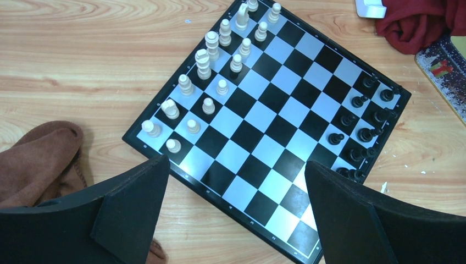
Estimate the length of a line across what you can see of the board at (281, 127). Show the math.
Physical span: about 27.6 cm
Edge pixels: (185, 60), (359, 182)
Span in pixels = sqrt((359 - 185)^2 + (182 - 60)^2) = 213 px
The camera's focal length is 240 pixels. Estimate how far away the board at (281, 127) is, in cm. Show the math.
Depth = focal length * physical span / span in pixels = 240 * 27.6 / 213 = 31.1 cm
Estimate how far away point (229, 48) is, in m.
0.320
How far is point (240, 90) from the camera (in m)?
0.311
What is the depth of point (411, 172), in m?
0.328
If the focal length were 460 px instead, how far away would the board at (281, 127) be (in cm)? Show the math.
Depth = focal length * physical span / span in pixels = 460 * 27.6 / 213 = 59.6 cm
